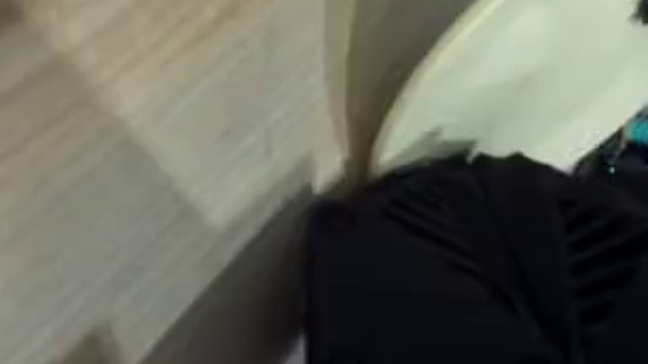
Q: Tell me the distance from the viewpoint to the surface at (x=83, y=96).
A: 9.8 cm or so.
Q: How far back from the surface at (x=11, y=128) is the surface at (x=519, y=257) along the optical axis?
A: Roughly 6.5 cm farther from the camera.
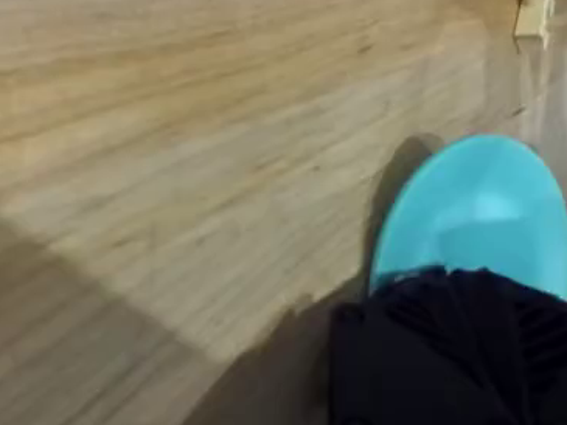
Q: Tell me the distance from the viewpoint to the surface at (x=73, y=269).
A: 10.5 cm or so.
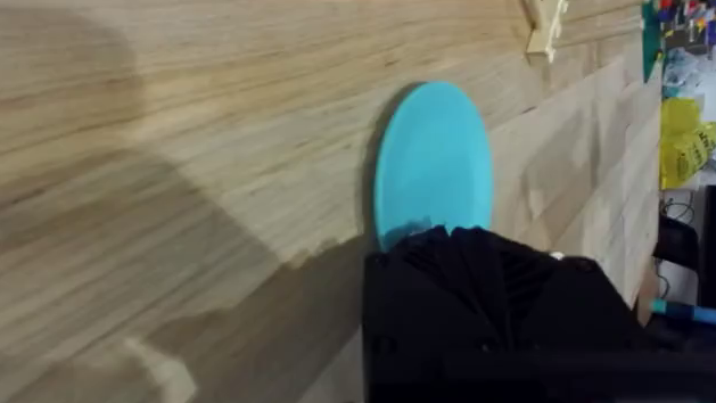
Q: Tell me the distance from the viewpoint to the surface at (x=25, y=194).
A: 9.6 cm or so.
